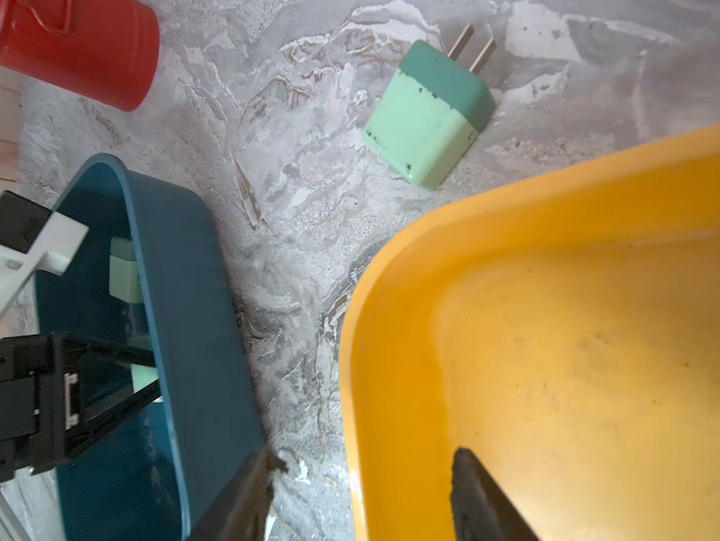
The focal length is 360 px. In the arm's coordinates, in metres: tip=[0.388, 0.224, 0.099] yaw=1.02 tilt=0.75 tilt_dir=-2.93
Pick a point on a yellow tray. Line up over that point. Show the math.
Yellow tray: at (369, 287)
Spot straight below the gripper: (465, 398)
Offset right in the picture ≈ -0.012 m
Offset up in the picture ≈ 0.047 m
Picture right, in the arm's axes = (cos(yaw), sin(yaw)) = (cos(1.02), sin(1.02)) = (0.523, 0.852)
Picture up, in the arm's axes = (-sin(yaw), cos(yaw)) = (-0.852, 0.523)
Move = offset right · picture right + offset up · picture up = -0.012 · (0.523, 0.852) + 0.047 · (-0.852, 0.523) = (-0.046, 0.014) m
Target = tip + move = (0.388, 0.224) + (-0.046, 0.014) = (0.342, 0.238) m
Distance to move = √((-0.046)² + 0.014²) = 0.048 m
Already lined up (within 0.02 m)? 0.048 ≥ 0.02, so no
